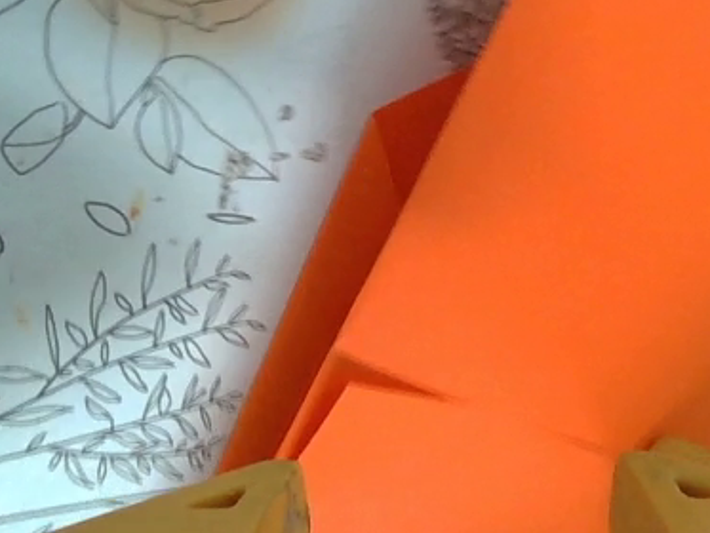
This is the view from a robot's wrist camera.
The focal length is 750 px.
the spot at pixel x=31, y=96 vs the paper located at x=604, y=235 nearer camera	The spot at pixel x=31, y=96
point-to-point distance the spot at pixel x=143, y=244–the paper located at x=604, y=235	7.6 cm
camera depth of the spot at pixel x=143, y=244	11.3 cm
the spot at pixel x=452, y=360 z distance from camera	12.4 cm
